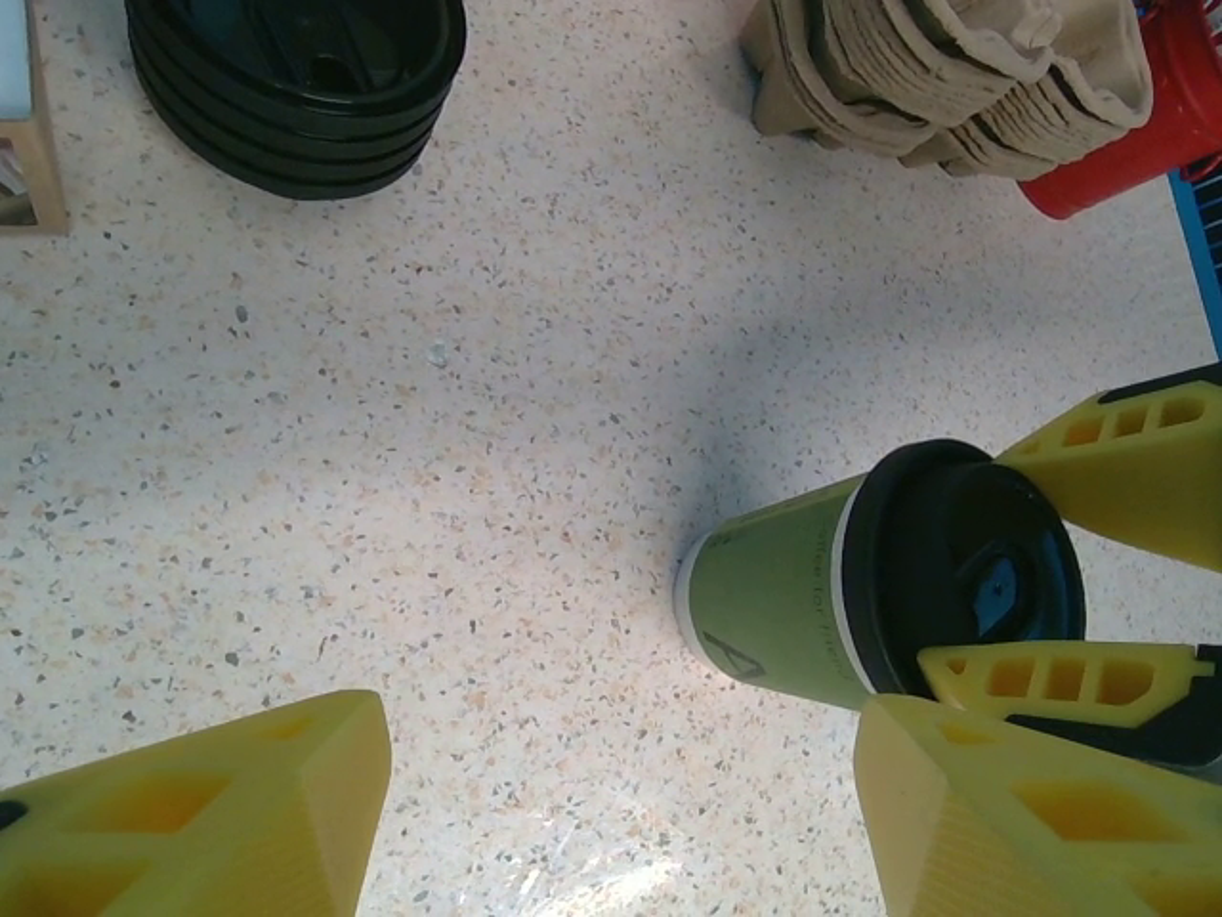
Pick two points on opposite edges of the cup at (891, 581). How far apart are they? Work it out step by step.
Real size: about 13.2 cm
Endpoints: (697, 656), (1059, 517)
Apparent size = sqrt((1059 - 697)^2 + (656 - 517)^2) = 388 px
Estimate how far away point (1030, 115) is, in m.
0.354
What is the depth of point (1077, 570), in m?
0.221
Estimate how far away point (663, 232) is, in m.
0.326
